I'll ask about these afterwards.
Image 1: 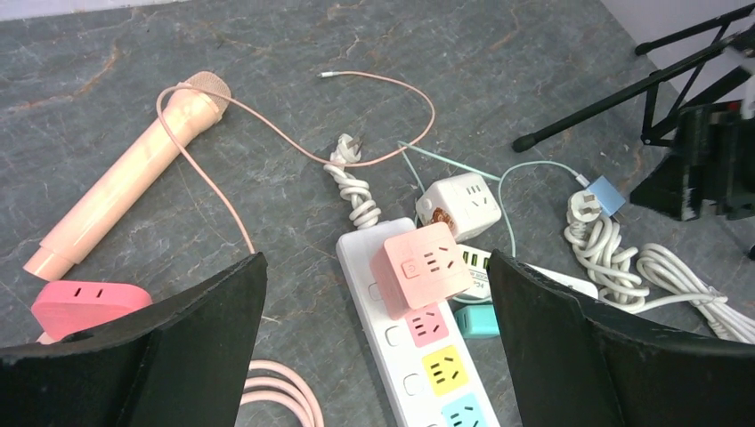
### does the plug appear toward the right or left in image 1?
Right.

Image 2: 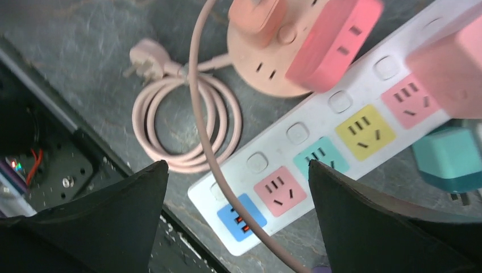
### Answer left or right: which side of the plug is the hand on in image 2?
Right.

